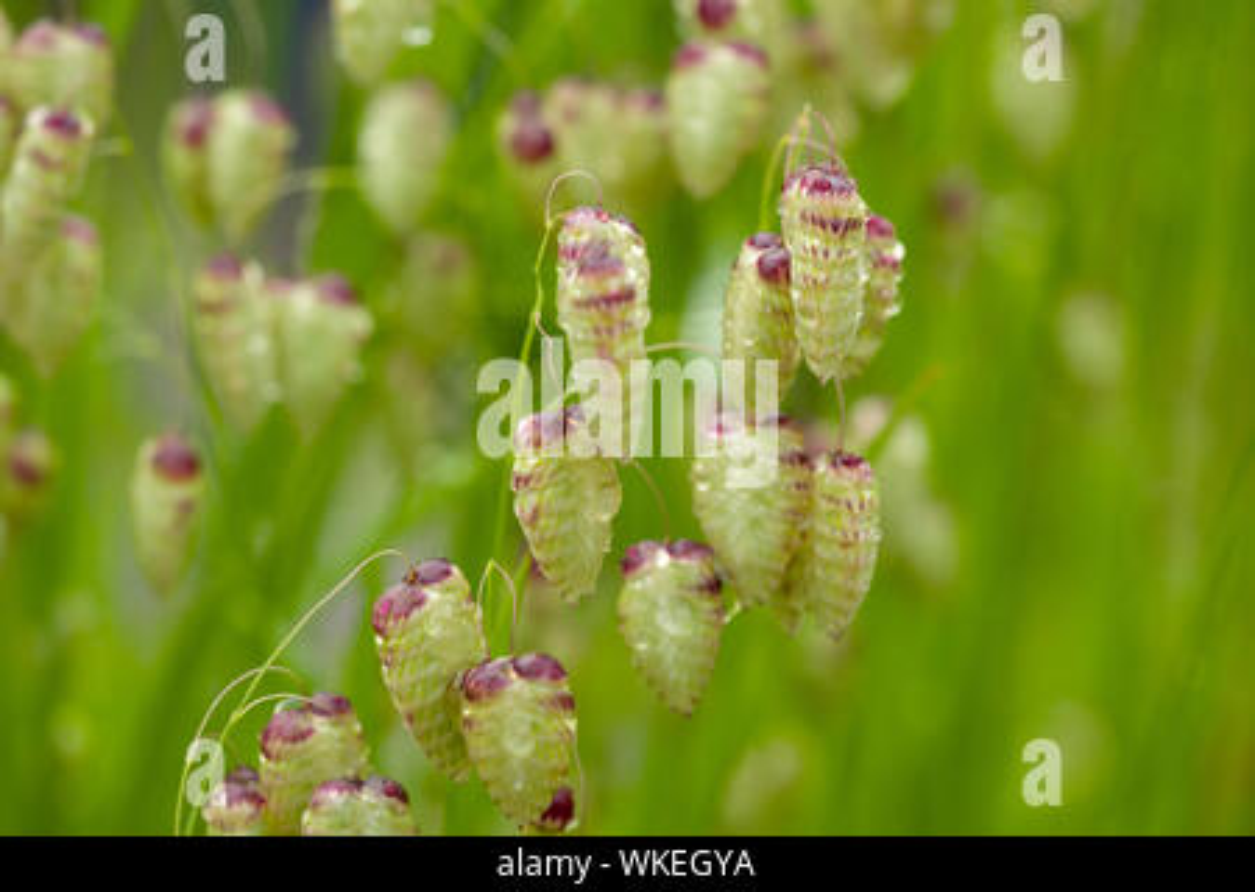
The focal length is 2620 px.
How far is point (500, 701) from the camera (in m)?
0.172
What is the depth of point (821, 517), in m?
0.183
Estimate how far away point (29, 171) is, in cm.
21.0
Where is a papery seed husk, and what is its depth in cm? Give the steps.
Position in the image: (430, 656)
Endpoints: (425, 564), (444, 773)
Size in the image = √((444 - 425)² + (773 - 564)²) = 210 px
True size ≈ 1.4 cm
Depth = focal length · true size / size in the image = 2620 · 1.4 / 210 = 17.5 cm
